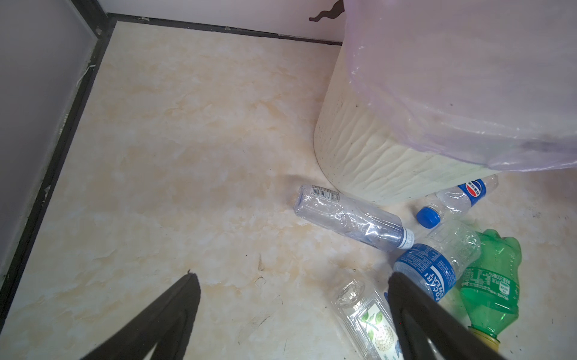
Input: How far into the scene is the green bottle at (490, 280), counting from the camera? Answer in centimeters. Round it.
Output: 29 centimeters
Input: What distance is the blue-labelled bottle at (427, 271) from the camera at? Answer in centimeters. Round it.
Output: 27 centimeters
Input: Could you estimate how far the surface at (177, 129) is from the camera? Answer in centimeters. Round it.
Output: 35 centimeters
Input: How much distance separates the camera from the surface at (220, 148)? Answer in centimeters. Round it.
Output: 35 centimeters
Input: How far into the scene is the surface at (302, 106), counting from the camera? Answer in centimeters. Round it.
Output: 41 centimeters
Input: What is the distance between the camera and the leaf-printed bottle at (368, 321)? Answer in centimeters. Round it.
Output: 23 centimeters
Input: Give me the range from the camera to the surface at (212, 320). Answer in centimeters. Round it.
Output: 26 centimeters
Input: What's the distance between the blue-labelled bottle at (427, 271) and the leaf-printed bottle at (368, 321)? Answer in centimeters. Round it.
Output: 11 centimeters
